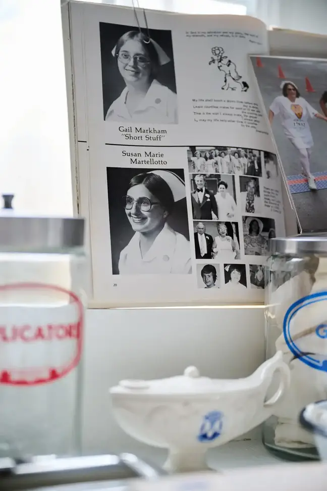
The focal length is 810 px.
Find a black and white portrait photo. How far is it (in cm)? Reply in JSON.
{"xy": [148, 222], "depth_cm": 73.3}
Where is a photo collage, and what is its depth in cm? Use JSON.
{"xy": [229, 213], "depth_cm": 75.4}
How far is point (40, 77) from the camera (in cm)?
77.6
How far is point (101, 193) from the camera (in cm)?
72.4
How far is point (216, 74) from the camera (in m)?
0.773
